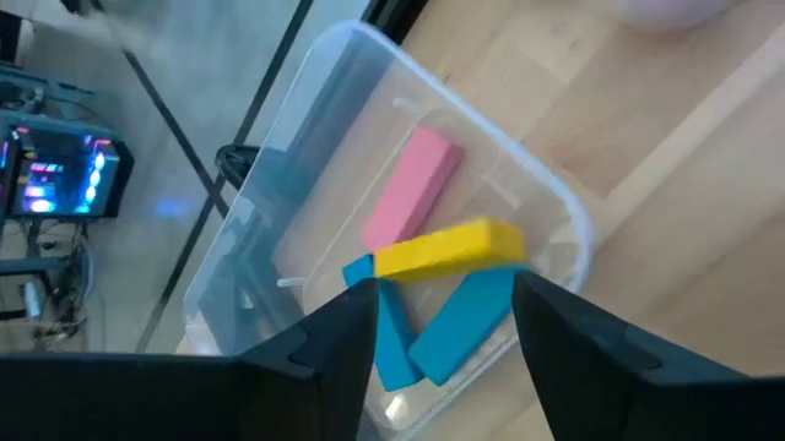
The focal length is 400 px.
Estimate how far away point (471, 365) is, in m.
0.211
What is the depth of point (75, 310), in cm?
303.5
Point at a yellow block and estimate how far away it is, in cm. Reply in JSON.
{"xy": [448, 249], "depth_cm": 17.7}
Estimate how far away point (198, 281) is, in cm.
23.1
